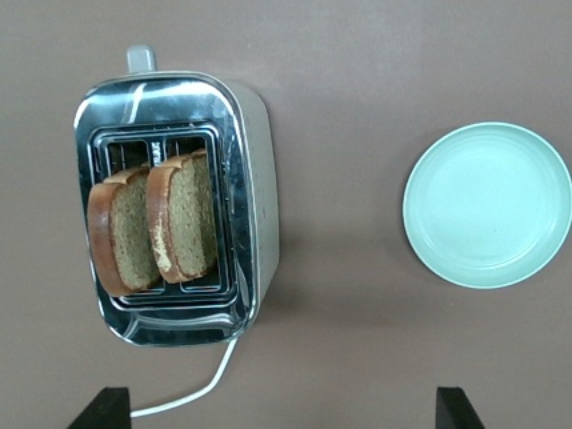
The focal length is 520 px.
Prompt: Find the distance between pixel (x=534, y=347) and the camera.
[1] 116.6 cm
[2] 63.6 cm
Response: [2] 63.6 cm

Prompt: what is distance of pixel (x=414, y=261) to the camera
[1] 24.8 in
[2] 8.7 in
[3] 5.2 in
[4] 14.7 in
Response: [1] 24.8 in

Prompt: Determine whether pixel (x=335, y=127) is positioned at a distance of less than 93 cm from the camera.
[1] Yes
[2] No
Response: [1] Yes

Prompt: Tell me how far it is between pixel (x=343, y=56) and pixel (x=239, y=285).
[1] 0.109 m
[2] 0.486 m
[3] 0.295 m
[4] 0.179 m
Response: [3] 0.295 m

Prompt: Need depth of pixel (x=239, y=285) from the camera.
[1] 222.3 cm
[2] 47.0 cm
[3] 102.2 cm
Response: [2] 47.0 cm

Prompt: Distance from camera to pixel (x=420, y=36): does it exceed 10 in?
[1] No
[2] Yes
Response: [2] Yes

